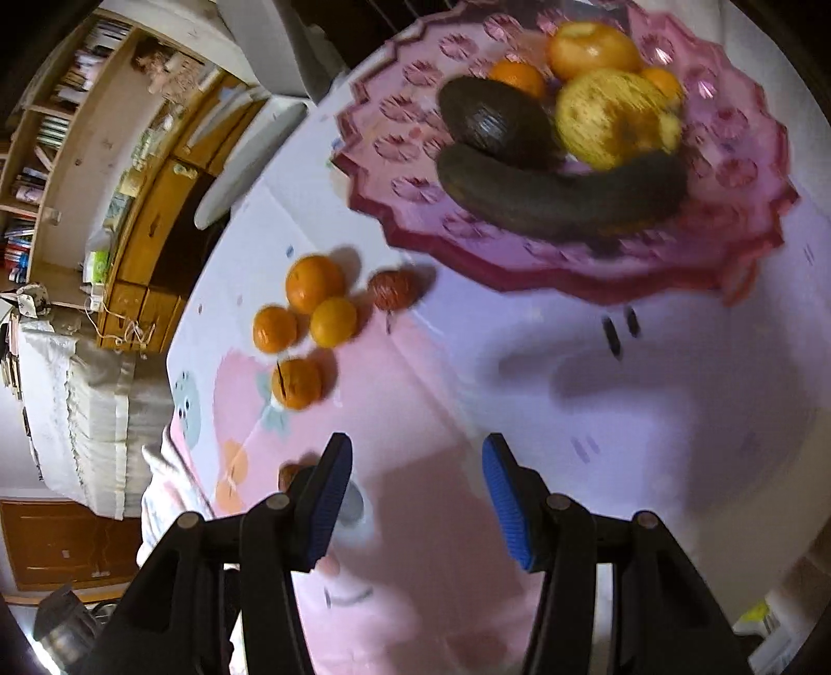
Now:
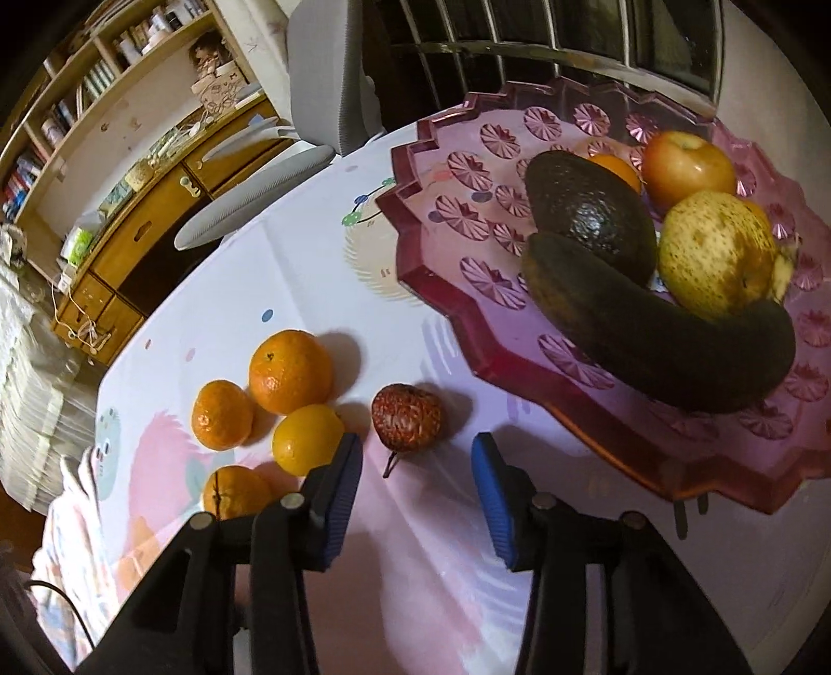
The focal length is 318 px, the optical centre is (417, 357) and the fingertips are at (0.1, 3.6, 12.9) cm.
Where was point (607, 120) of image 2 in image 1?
[517, 24]
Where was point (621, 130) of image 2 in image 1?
[533, 28]
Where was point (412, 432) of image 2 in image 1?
[391, 296]
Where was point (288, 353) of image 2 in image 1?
[308, 270]
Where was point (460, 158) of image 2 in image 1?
[390, 101]
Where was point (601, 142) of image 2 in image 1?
[515, 44]
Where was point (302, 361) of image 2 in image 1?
[318, 272]
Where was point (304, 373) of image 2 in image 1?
[322, 280]
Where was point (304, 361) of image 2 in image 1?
[319, 272]
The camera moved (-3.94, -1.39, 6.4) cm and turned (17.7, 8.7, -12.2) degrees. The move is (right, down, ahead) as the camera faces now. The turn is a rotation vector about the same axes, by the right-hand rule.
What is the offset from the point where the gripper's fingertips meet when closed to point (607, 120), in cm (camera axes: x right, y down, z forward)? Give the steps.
Match in image 1: (517, 24)
Lens distortion: significant, but it mostly cancels in the depth
Corrected for the turn = (517, 24) rotated by (-17.7, -8.7, 12.2) degrees = (494, 207)
Parallax in x = 494 − 607 = -113 px
Pixels from centre = 494 − 417 = 77 px
Depth = (focal length × move right − pixels from centre × move ahead) ÷ parallax = (318 × (-3.94) − 77 × 6.4) ÷ (-113) = (-1252.92 − 492.8) ÷ (-113) = -1745.72 ÷ (-113) = 15.4 cm
Right of the camera ≈ 14.2 cm
Down from the camera ≈ -17.6 cm
Offset = (right, down, depth) − fingertips = (14.2, -17.6, 15.4) − (0.1, 3.6, 12.9) = (14.1, -21.2, 2.5) cm
Between the fingers? no
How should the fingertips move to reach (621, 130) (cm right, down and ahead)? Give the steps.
Match in image 1: (533, 28)
Lens distortion: significant, but it mostly cancels in the depth
Corrected for the turn = (533, 28) rotated by (-17.7, -8.7, 12.2) degrees = (505, 213)
Parallax in x = 505 − 621 = -116 px
Pixels from centre = 505 − 417 = 88 px
Depth = (focal length × move right − pixels from centre × move ahead) ÷ parallax = (318 × (-3.94) − 88 × 6.4) ÷ (-116) = (-1252.92 − 563.2) ÷ (-116) = -1816.12 ÷ (-116) = 15.7 cm
Right of the camera ≈ 15.6 cm
Down from the camera ≈ -17.3 cm
Offset = (right, down, depth) − fingertips = (15.6, -17.3, 15.7) − (0.1, 3.6, 12.9) = (15.5, -20.9, 2.8) cm
Between the fingers? no
